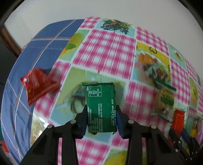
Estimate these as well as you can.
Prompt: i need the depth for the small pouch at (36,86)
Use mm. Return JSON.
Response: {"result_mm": 105}

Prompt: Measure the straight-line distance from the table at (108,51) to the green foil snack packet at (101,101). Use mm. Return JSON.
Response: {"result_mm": 115}

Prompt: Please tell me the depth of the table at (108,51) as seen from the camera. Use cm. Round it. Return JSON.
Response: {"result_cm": 16}

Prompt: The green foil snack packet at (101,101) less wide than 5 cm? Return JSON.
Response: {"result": true}

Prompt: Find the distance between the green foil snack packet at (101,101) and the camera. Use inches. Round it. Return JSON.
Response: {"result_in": 4}

